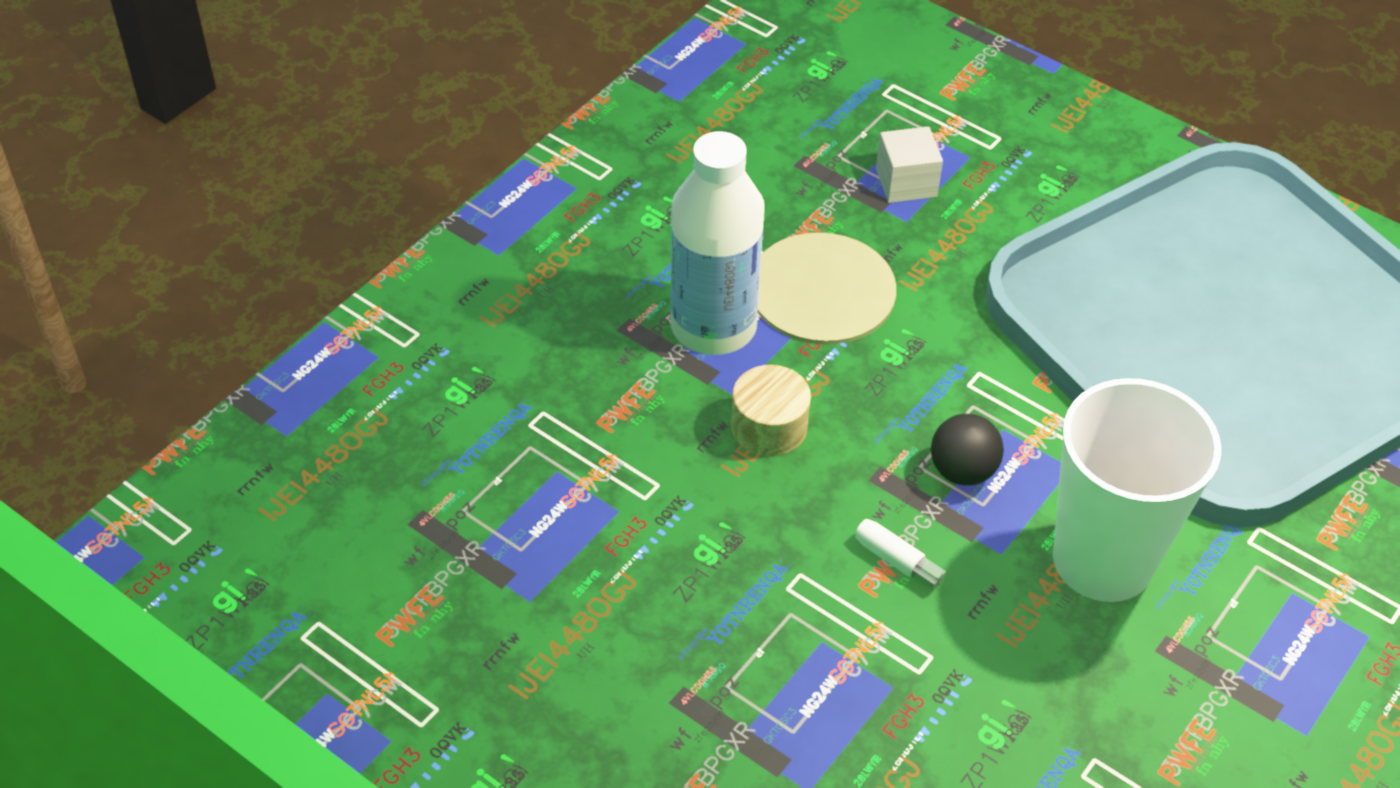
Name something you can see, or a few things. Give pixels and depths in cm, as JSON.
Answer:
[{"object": "plug", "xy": [899, 554], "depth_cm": 107.5}, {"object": "cube", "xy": [909, 164], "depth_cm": 125.3}]

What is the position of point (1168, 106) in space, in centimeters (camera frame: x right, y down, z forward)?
(65.0, -39.9, 261.8)

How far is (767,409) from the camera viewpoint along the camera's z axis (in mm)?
1119

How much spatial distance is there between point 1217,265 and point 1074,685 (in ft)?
1.133

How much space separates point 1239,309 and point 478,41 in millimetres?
1666

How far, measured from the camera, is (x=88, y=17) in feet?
8.847

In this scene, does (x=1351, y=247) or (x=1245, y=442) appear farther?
(x=1351, y=247)

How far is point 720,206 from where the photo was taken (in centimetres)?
110.0

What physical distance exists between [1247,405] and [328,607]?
0.568 metres

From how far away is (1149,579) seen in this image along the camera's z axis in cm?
106.9

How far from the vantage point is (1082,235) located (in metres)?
1.257

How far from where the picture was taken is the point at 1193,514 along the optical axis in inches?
43.85

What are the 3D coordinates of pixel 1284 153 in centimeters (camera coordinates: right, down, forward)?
(79.3, -32.6, 256.1)

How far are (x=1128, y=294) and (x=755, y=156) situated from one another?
27.2cm

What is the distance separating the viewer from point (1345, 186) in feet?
8.273

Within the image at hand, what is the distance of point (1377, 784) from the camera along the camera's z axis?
100.3cm

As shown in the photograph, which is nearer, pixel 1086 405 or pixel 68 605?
pixel 68 605
